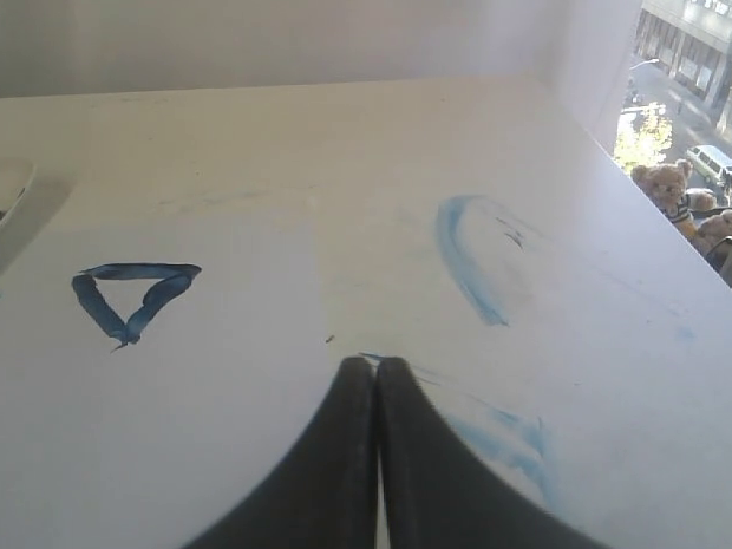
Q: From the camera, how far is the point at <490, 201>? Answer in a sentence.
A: The distance between the lens and the point at <490, 201> is 47.3 cm.
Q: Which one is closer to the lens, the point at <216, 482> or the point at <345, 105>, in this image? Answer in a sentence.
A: In the comparison between the point at <216, 482> and the point at <345, 105>, the closer to the camera is the point at <216, 482>.
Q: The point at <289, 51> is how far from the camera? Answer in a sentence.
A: By my estimate, the point at <289, 51> is 69.5 cm from the camera.
